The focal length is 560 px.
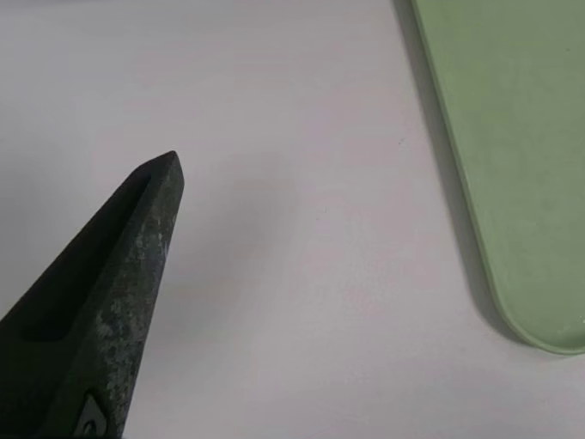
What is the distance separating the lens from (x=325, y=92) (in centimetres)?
28.1

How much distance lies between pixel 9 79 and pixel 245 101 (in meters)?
0.12

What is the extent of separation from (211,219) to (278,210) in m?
0.03

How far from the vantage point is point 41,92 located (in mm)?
281

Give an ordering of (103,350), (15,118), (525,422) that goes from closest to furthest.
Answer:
(103,350), (525,422), (15,118)

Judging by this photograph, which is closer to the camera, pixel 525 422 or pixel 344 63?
pixel 525 422

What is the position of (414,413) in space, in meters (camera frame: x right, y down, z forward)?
(0.056, 0.088, 0.251)

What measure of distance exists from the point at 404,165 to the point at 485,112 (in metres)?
0.05

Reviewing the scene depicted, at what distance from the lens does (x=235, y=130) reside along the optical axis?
27.7 centimetres

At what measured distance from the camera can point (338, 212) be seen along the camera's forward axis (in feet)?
0.88

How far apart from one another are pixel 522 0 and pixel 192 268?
0.743ft

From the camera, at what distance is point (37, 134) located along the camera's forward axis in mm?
277

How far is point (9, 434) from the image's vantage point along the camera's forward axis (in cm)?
6.6

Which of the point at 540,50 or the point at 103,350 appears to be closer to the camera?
the point at 103,350

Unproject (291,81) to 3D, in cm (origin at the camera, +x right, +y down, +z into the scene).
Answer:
(0.0, -7.1, 28.2)

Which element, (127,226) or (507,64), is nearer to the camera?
(127,226)

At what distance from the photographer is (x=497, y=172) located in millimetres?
271

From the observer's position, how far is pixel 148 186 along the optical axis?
0.366ft

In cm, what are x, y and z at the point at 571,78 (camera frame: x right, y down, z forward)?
(15.0, -7.6, 28.1)

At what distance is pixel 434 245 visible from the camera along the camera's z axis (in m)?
0.27

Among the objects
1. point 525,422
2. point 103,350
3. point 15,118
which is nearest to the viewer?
point 103,350

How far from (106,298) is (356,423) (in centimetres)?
19.2

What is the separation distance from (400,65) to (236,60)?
8.6cm
